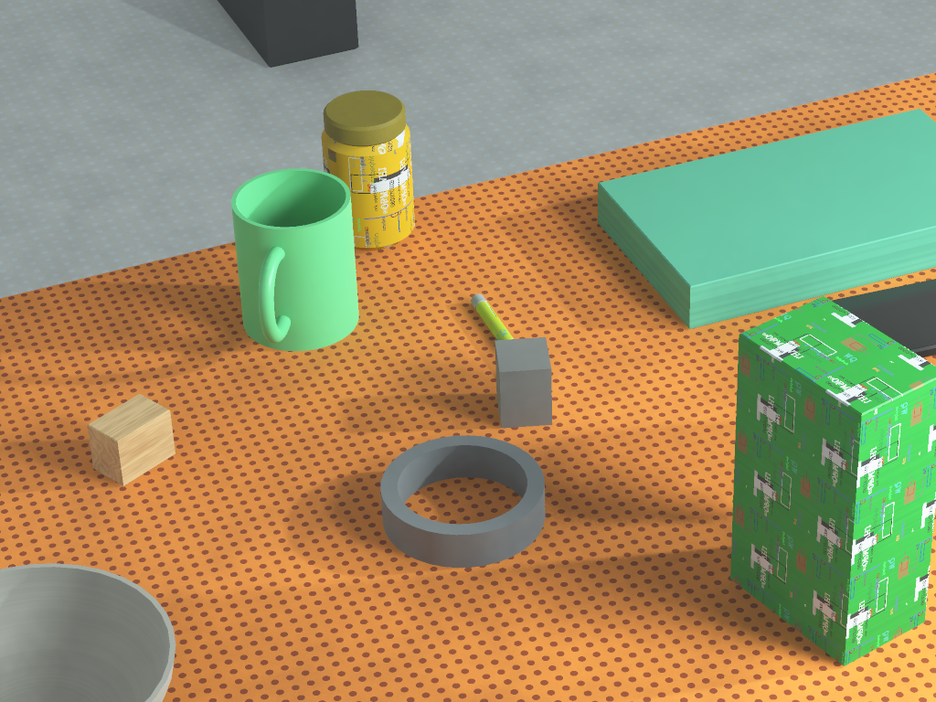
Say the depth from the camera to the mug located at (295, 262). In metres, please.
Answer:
It's about 1.57 m away.
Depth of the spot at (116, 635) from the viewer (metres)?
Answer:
I'd estimate 1.34 m.
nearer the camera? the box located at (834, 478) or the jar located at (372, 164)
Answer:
The nearer one is the box.
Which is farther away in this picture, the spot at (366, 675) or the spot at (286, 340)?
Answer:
The spot at (286, 340) is the farther one.
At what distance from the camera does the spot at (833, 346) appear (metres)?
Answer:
Depth: 1.29 m.
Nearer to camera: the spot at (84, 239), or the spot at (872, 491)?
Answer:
Pretty sure it's the spot at (872, 491).
